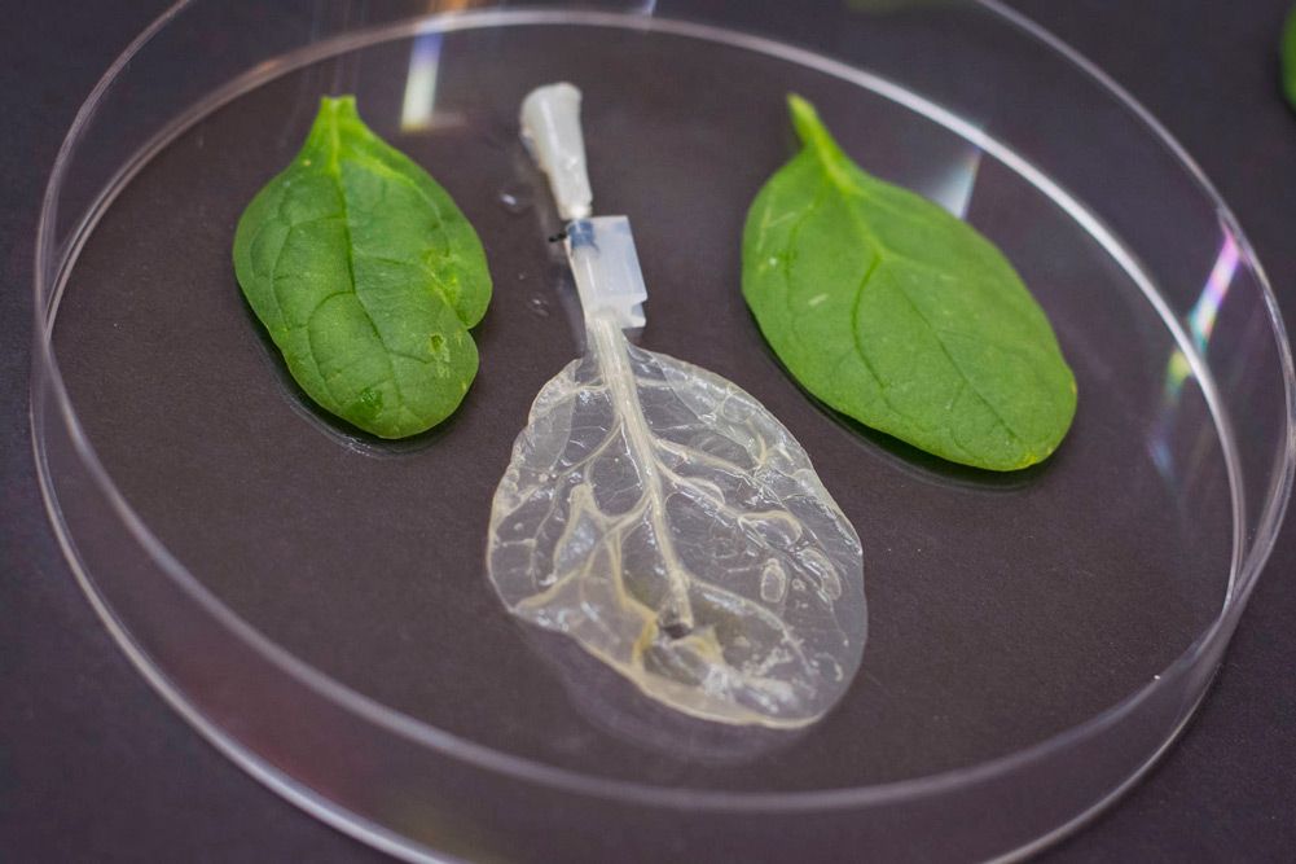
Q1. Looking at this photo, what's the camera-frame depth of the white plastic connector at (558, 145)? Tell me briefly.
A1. Approximately 32.8 centimeters.

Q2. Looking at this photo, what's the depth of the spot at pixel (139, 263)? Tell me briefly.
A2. 30.8 centimeters, roughly.

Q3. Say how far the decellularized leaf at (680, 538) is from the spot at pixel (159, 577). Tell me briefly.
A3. The distance is about 6.0 centimeters.

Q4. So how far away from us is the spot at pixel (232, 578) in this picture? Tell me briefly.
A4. About 28.4 centimeters from the camera.

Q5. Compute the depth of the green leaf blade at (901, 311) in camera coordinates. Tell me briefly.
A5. 31.5 centimeters or so.

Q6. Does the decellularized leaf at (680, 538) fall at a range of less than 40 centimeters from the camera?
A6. Yes

